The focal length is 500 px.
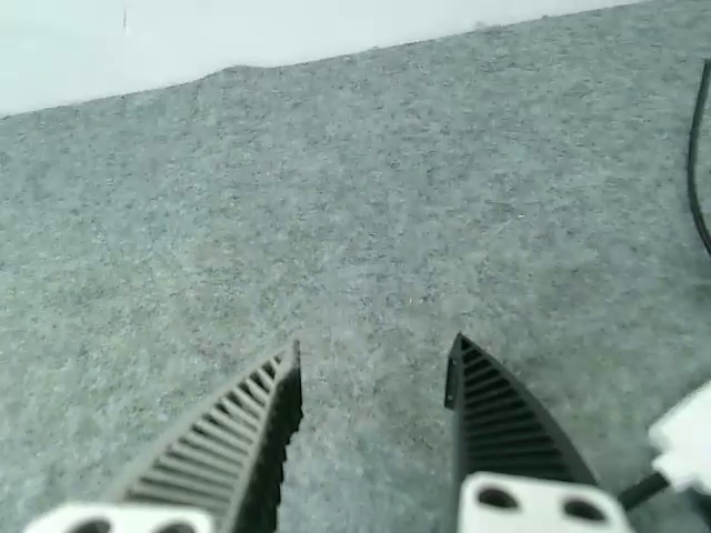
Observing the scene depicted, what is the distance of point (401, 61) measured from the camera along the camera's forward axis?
1.143 feet

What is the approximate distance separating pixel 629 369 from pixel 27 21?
1.367 ft

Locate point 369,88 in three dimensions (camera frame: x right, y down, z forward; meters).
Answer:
(0.011, -0.120, 0.336)

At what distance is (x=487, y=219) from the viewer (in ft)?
0.84

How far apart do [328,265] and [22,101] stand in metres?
0.30

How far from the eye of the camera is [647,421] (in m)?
0.19

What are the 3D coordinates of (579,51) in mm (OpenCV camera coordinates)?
(146, -139, 325)

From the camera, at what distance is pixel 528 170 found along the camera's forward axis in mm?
271

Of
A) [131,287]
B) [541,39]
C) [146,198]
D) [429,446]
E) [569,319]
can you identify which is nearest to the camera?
[429,446]

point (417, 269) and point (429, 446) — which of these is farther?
point (417, 269)

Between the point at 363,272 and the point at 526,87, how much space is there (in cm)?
16.6

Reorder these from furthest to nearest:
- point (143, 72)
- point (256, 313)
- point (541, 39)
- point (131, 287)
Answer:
point (143, 72), point (541, 39), point (131, 287), point (256, 313)

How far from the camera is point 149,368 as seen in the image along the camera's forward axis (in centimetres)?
23.4

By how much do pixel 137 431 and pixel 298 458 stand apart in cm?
7.3

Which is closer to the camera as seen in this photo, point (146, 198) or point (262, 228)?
point (262, 228)

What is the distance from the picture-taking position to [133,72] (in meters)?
0.37

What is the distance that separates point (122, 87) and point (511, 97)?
0.28 meters

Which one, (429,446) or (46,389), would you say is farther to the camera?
(46,389)

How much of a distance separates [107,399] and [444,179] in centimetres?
20.1

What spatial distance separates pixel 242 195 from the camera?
292mm

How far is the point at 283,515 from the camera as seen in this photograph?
0.19 meters

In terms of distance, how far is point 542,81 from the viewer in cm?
31.3

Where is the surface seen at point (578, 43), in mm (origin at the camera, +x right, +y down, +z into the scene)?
(148, -147, 331)
